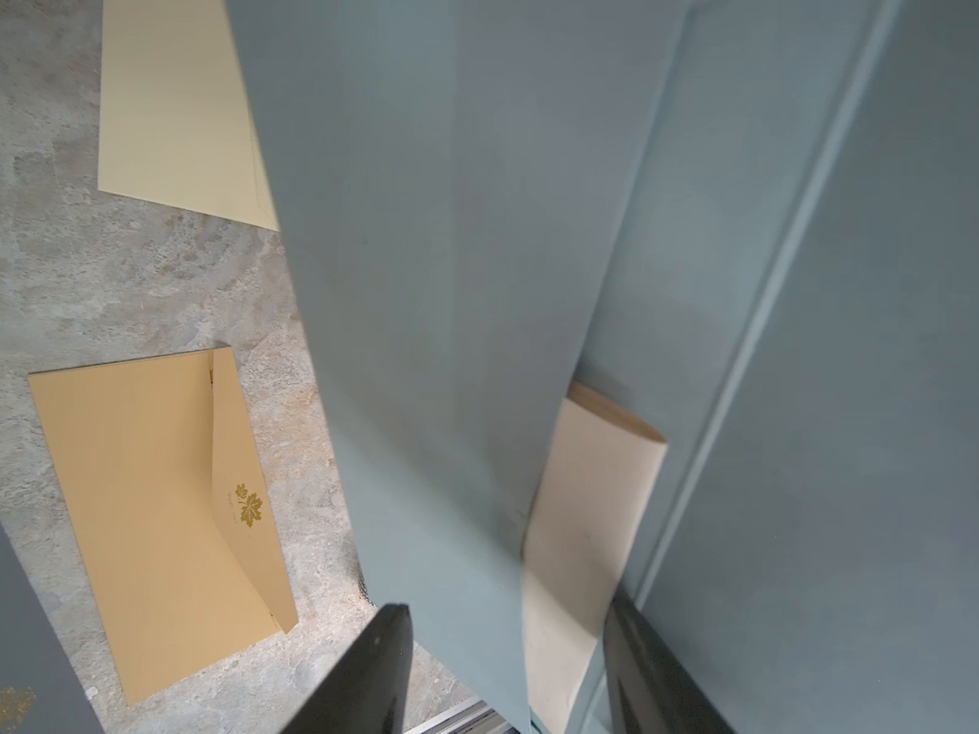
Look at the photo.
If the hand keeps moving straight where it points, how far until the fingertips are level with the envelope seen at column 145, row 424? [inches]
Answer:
7.1
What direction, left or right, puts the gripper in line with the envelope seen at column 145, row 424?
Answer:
left
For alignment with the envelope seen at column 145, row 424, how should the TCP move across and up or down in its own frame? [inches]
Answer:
10.0 left; 2.5 down
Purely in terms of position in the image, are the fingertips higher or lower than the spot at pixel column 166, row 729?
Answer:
higher
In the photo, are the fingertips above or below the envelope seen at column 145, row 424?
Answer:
below
